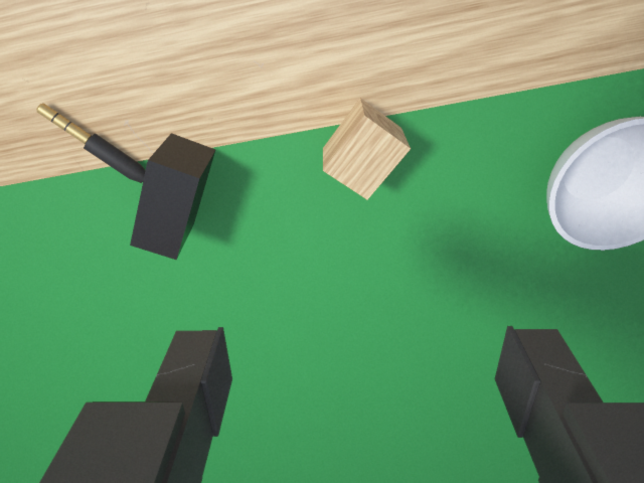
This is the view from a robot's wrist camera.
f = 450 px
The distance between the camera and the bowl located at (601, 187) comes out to 10.9 inches.
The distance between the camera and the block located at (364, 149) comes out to 9.2 inches.
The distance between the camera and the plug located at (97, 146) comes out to 10.1 inches.
